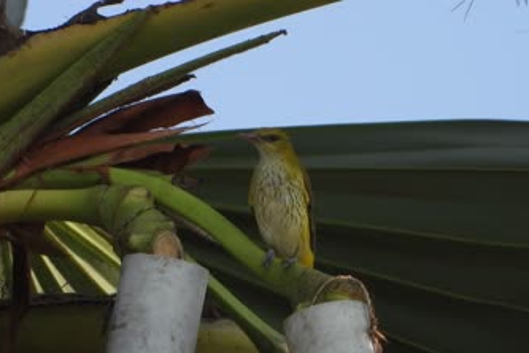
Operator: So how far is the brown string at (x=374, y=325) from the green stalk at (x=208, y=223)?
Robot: 35 centimetres
